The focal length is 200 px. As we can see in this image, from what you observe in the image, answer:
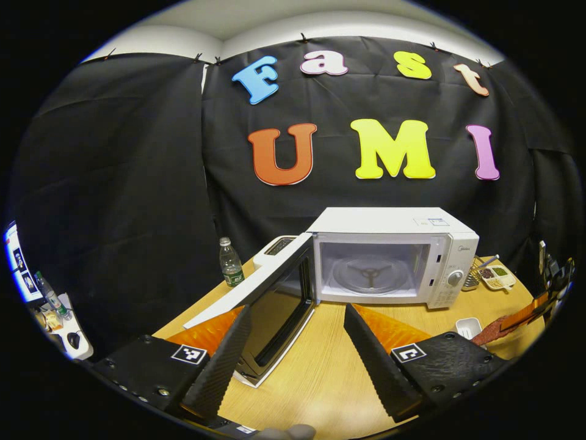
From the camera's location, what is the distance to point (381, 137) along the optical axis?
0.673 meters

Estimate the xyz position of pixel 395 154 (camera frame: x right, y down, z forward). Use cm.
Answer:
(41.1, -30.5, 67.3)

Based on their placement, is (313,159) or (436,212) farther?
(313,159)

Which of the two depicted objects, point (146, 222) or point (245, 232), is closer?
point (146, 222)

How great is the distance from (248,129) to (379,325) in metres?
0.916

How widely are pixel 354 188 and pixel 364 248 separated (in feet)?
0.923

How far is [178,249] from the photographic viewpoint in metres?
0.773

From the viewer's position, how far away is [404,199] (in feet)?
2.284

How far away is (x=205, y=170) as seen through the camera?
84.8cm

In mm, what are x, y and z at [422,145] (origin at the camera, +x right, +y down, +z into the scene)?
(532, -357, 622)

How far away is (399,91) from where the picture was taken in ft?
1.921

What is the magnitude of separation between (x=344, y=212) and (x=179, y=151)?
2.466ft

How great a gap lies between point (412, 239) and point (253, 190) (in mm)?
674

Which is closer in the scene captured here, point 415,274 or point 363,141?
point 415,274

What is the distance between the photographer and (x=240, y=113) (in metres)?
0.778

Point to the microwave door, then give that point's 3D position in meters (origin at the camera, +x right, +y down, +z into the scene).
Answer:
(270, 308), at (-0.038, 0.162, 0.283)

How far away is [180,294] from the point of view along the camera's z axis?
78.3cm

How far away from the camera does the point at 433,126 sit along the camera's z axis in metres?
0.583

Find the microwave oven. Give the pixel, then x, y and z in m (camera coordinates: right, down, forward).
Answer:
(395, 256), at (0.344, 0.139, 0.584)
